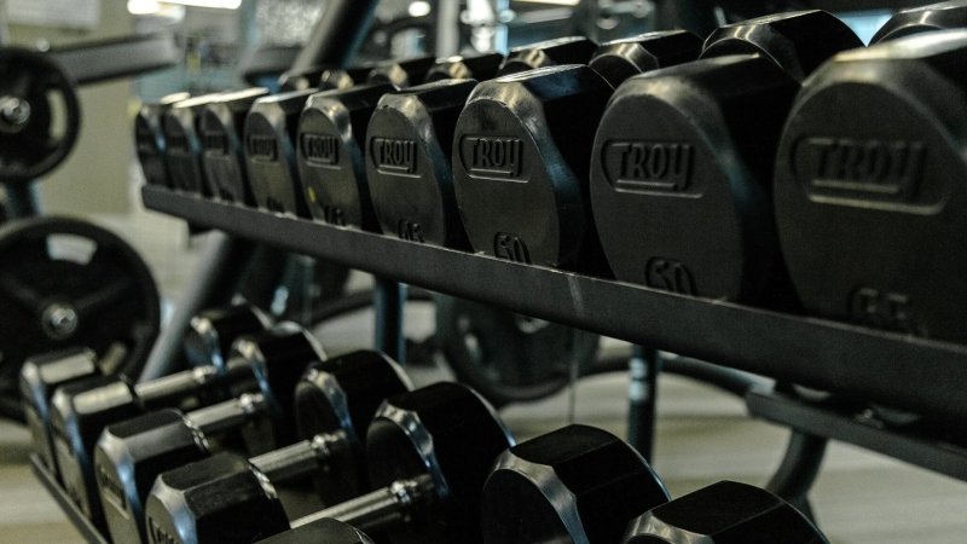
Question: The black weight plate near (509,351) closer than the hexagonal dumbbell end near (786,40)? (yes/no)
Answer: No

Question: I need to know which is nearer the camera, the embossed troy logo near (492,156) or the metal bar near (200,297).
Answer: The embossed troy logo

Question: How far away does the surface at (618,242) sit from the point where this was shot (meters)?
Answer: 1.24 m

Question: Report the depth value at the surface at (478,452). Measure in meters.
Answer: 1.78 m

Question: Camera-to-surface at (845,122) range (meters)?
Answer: 1.06 m

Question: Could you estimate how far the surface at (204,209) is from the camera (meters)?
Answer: 1.99 m

